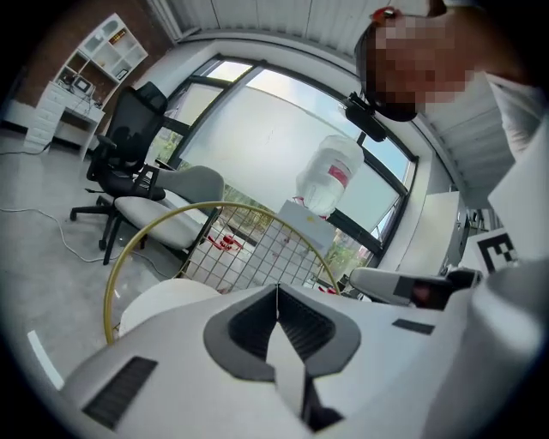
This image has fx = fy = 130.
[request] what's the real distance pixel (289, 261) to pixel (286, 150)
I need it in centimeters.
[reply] It comes to 112.1 cm.
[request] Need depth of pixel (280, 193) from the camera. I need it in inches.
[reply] I'd say 49.5 in.
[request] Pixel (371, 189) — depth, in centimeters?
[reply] About 121.1 cm.
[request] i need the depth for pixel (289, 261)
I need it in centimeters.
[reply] Close to 54.3 cm.
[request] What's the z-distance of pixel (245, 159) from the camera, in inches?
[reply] About 49.0 in from the camera.
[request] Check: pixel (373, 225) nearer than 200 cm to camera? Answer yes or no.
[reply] yes
